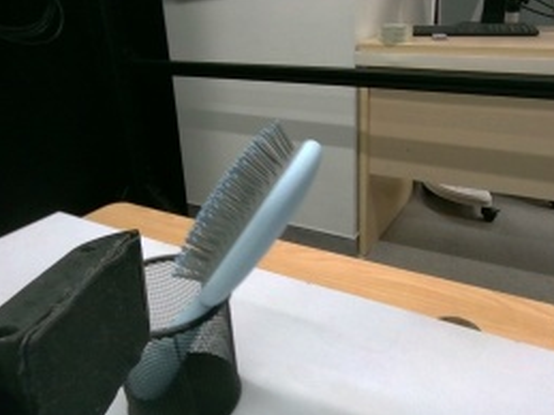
Depth to pixel (144, 394), please.
0.30m
depth from camera for pixel (356, 31)
1.35m
depth of pixel (238, 82)
1.63m
Pixel (110, 52) or pixel (398, 240): which one is nearer the camera?
pixel (110, 52)
Is pixel (105, 135) less than 2m away from where the picture was taken? Reply YES or NO.
YES
